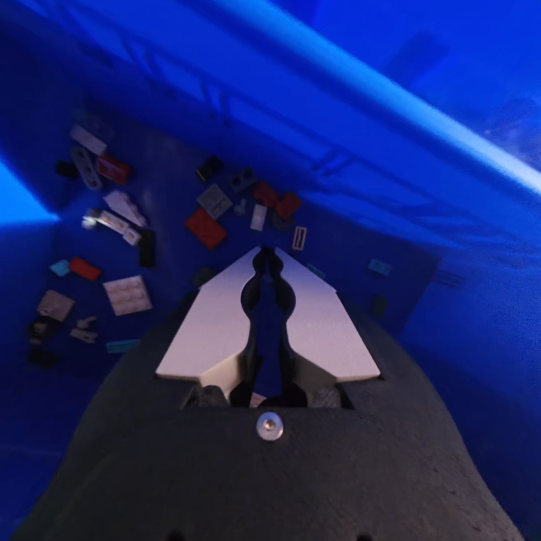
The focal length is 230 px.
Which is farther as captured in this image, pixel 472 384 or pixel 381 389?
pixel 472 384

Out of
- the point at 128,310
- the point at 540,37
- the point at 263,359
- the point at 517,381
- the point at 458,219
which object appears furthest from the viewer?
the point at 263,359

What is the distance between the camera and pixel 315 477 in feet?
0.142

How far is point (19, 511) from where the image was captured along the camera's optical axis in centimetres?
10.6

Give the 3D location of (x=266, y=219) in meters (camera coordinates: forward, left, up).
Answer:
(0.157, 0.003, 0.035)

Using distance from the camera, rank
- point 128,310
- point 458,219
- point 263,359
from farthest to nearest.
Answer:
point 263,359, point 128,310, point 458,219

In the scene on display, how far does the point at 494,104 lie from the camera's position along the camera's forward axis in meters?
0.087

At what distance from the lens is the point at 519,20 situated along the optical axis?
59 millimetres

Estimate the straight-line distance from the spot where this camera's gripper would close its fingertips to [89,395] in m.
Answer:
0.163

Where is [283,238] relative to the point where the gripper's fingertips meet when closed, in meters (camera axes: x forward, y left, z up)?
(0.008, -0.011, 0.008)

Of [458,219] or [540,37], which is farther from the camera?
[458,219]

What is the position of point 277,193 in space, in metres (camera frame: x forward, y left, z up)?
(0.152, -0.005, 0.051)

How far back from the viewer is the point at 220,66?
0.200 ft

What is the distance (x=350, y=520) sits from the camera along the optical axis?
0.039m

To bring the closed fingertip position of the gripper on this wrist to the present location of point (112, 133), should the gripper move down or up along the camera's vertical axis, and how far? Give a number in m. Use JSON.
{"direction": "up", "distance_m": 0.067}

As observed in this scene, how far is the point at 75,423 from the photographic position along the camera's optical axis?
0.143m

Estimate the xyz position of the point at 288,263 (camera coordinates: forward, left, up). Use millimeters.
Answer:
(116, -9, 4)

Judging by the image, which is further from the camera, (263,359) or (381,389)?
(263,359)

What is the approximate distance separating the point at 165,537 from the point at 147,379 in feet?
0.111

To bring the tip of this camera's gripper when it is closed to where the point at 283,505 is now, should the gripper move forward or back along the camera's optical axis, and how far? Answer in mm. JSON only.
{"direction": "back", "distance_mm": 113}

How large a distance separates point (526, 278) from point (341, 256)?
10.1 centimetres

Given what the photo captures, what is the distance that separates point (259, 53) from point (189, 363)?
0.082m

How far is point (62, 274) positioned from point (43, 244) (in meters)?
0.021

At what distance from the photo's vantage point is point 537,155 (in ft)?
0.346

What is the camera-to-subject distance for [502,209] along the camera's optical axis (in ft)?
0.249

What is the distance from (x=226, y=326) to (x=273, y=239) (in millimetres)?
93

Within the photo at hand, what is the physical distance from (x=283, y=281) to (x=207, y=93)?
0.247ft
